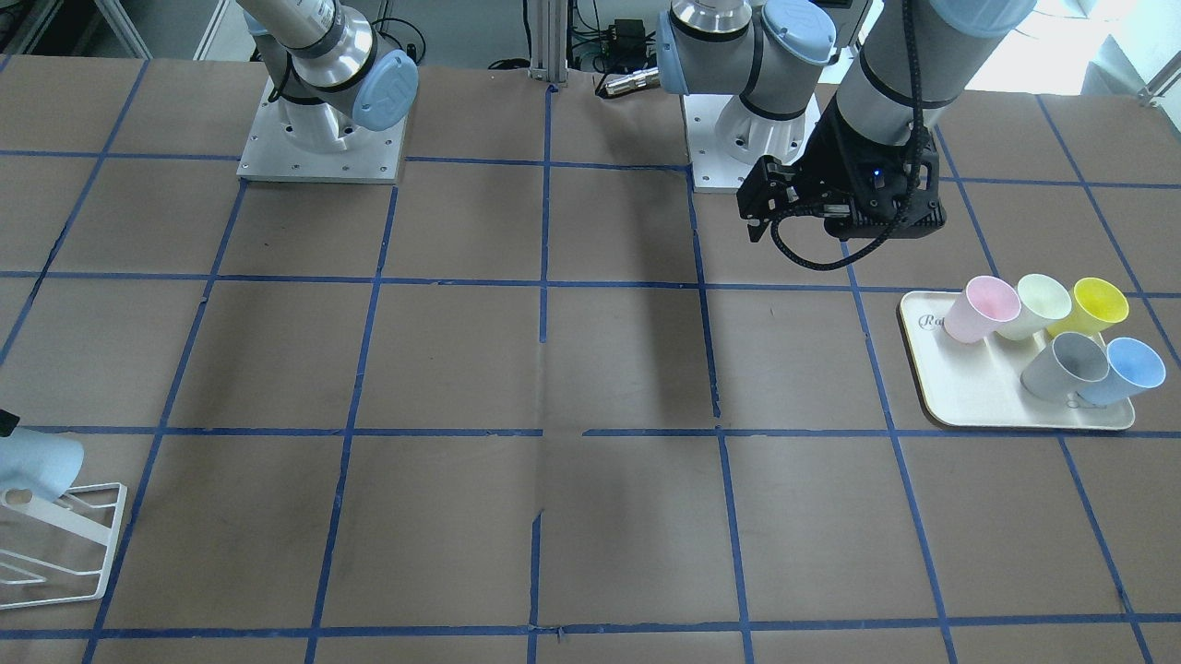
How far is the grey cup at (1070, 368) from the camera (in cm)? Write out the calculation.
Endpoints: (1045, 397), (1094, 340)
True size: about 9.8 cm
Size in pixels = sqrt((1094 - 1045)^2 + (397 - 340)^2) = 75 px
Focal length: about 640 px
Distance from the camera = focal length * true size / size in pixels = 640 * 9.8 / 75 = 83.6 cm
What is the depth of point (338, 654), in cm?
71.0
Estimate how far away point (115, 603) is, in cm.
72.5
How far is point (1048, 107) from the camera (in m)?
1.220
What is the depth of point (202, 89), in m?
1.148
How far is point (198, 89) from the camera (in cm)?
114.7
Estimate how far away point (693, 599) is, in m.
0.756
